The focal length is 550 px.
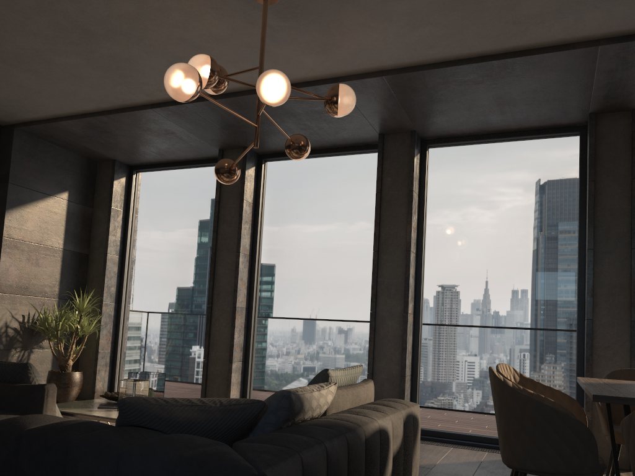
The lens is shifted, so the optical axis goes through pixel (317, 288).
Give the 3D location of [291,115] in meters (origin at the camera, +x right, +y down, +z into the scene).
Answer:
(-0.25, -1.64, 5.20)

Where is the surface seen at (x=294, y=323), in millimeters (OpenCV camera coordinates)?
(-249, 393, 6025)

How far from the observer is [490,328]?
205 inches

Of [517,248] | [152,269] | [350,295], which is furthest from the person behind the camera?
[152,269]

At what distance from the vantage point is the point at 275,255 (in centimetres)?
621

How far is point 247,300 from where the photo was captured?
6.21 m

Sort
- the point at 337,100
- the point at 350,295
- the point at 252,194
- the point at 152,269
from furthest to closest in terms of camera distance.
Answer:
the point at 152,269 > the point at 252,194 > the point at 350,295 > the point at 337,100

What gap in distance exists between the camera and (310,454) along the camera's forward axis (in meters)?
1.77

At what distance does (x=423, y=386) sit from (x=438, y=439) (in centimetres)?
52

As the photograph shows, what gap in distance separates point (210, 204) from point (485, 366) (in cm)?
367

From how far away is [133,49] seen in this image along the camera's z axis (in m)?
4.23

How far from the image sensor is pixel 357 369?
3.16 meters

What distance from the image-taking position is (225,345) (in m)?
6.03

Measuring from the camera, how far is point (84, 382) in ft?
22.2

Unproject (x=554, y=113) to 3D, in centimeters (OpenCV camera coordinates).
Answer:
(209, -154, 482)

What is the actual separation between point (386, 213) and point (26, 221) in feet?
13.1

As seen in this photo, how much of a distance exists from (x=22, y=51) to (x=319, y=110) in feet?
8.12

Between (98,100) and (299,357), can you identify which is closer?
(98,100)

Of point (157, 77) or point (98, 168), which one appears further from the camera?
point (98, 168)

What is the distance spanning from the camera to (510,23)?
3608mm

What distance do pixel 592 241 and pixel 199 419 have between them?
3994mm

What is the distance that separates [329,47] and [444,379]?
3175mm

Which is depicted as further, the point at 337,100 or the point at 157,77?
the point at 157,77
